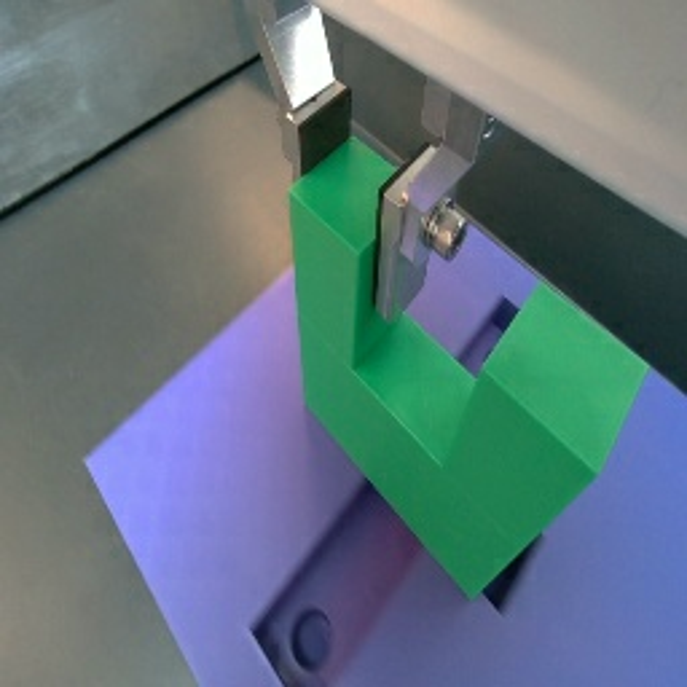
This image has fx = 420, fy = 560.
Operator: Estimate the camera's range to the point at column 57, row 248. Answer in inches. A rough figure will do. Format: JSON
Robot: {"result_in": 13}
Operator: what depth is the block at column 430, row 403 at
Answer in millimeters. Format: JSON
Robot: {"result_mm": 156}
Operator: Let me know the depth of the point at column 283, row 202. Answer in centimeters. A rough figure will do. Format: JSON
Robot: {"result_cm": 35}
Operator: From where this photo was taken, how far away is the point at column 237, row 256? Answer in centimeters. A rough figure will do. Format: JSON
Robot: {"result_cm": 32}
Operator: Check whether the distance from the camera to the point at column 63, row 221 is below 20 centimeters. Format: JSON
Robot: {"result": false}
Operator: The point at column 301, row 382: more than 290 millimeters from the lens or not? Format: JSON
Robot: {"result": false}
